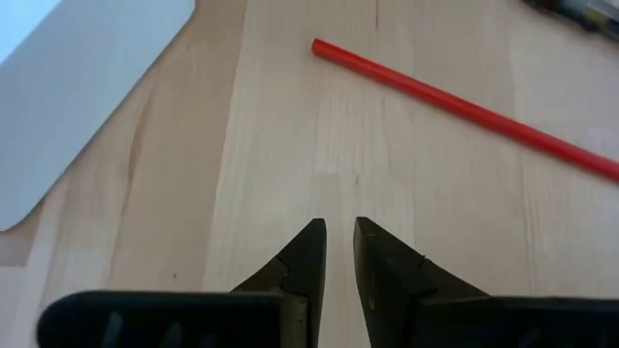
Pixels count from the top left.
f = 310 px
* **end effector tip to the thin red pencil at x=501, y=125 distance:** 95 mm.
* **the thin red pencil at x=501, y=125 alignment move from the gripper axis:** 77 mm to the right; 29 mm up.
